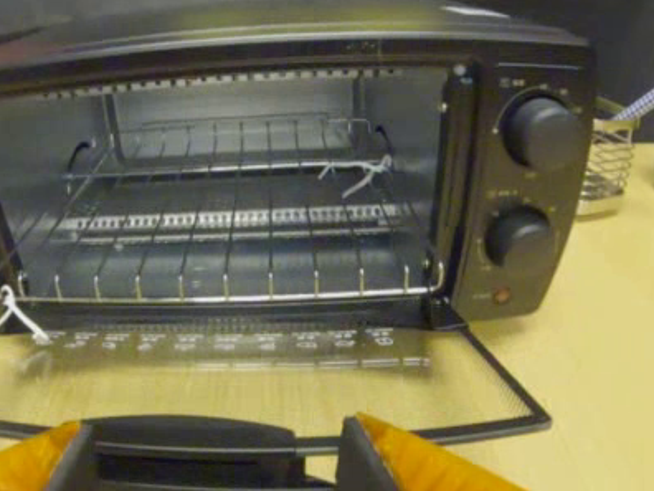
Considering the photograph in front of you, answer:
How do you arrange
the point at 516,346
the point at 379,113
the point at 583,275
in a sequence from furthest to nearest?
the point at 379,113 → the point at 583,275 → the point at 516,346

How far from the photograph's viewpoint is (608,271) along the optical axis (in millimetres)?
359

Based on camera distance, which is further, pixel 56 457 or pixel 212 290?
pixel 212 290

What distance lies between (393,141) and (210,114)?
165 mm

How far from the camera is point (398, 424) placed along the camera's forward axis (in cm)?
25.3

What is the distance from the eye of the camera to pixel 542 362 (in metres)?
0.29

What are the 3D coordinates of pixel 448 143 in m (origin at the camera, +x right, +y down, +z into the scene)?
(0.058, -0.054, 0.245)

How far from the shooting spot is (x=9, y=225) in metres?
0.26

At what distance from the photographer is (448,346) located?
0.30 metres

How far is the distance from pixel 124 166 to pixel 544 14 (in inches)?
22.72

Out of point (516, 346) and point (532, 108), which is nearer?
point (532, 108)

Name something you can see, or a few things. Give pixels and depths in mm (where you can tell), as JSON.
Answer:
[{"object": "wire basket", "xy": [608, 164]}, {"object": "black toaster oven", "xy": [255, 164], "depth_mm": 437}]

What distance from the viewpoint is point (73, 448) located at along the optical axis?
12.1 cm

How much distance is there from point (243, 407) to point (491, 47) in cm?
22.9

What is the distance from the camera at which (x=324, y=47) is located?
0.21 meters

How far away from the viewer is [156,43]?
20.8 centimetres

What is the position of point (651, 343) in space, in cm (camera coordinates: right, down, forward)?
(20.9, 6.9, 29.3)

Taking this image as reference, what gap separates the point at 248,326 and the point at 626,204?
1.198 feet
